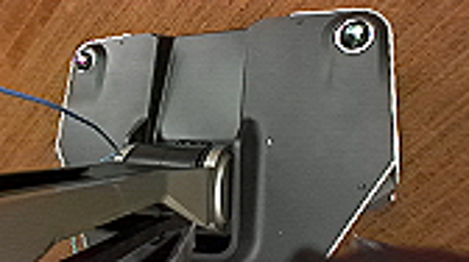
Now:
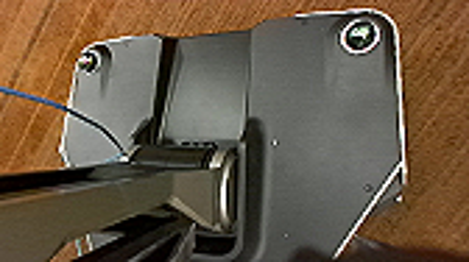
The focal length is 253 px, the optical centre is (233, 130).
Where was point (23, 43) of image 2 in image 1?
out of view
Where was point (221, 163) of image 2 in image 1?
moved
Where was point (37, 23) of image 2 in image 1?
out of view
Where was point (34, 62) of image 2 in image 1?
out of view
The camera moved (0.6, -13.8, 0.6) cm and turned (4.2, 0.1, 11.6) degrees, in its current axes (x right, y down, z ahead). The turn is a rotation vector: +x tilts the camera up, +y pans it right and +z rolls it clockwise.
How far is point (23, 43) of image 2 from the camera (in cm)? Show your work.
Same point in image 1: out of view, so can't triangulate
Estimated depth ≈ 102.1 cm
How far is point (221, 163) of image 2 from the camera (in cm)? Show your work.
Same point in image 1: it moved, so can't triangulate
Estimated depth ≈ 33.6 cm
